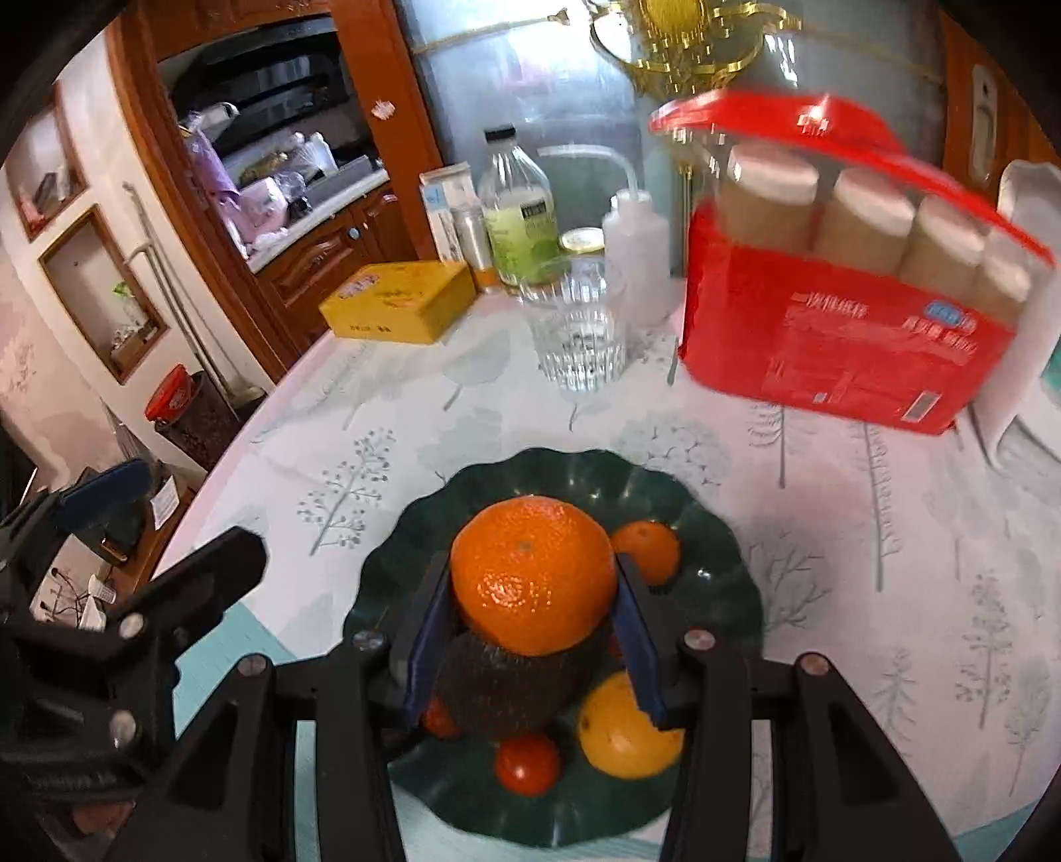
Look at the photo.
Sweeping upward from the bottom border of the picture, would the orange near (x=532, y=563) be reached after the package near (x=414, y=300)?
no
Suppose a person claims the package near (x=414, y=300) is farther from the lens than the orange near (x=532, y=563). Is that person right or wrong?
right
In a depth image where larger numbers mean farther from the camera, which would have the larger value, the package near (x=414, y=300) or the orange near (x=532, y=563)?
the package
